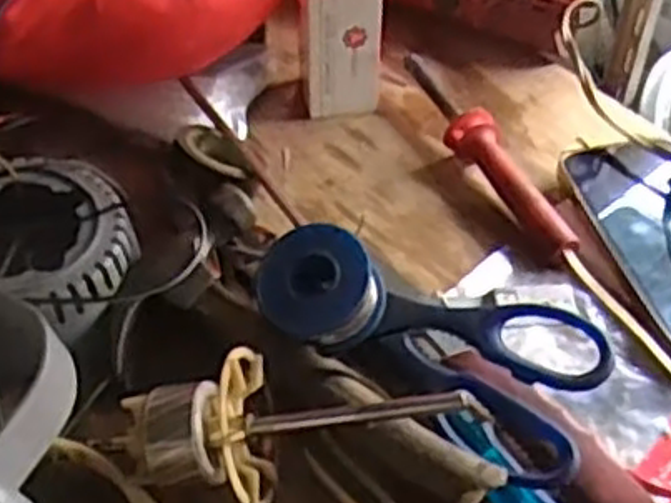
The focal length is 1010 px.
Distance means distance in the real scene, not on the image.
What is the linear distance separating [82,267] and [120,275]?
2.0 centimetres

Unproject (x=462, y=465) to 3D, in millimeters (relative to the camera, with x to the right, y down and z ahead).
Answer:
(52, 88, 414)

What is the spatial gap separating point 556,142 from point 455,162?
68 mm

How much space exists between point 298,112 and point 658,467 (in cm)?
30.3

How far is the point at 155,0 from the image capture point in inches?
20.86

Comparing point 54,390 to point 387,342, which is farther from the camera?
point 387,342

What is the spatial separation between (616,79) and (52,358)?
49.8 cm

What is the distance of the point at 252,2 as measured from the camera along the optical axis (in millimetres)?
570

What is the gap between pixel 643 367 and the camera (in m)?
0.490

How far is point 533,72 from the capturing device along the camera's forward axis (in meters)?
0.664

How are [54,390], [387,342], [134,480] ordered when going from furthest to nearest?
1. [387,342]
2. [134,480]
3. [54,390]

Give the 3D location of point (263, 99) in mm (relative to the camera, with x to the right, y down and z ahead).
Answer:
(-45, -95, 635)

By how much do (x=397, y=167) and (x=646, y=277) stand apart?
0.528ft

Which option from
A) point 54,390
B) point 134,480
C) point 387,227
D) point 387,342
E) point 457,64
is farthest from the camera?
point 457,64

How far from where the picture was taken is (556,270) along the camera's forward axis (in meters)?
0.542

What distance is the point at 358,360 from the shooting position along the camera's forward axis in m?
0.481

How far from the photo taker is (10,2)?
19.52 inches

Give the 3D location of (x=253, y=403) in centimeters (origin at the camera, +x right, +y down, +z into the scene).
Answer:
(-3.8, 7.0, 46.3)

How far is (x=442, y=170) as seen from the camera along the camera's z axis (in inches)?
23.71

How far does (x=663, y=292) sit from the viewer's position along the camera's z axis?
51.9cm

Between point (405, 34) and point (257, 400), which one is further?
point (405, 34)

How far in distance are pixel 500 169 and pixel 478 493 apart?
0.714 feet

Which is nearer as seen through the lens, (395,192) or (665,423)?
(665,423)
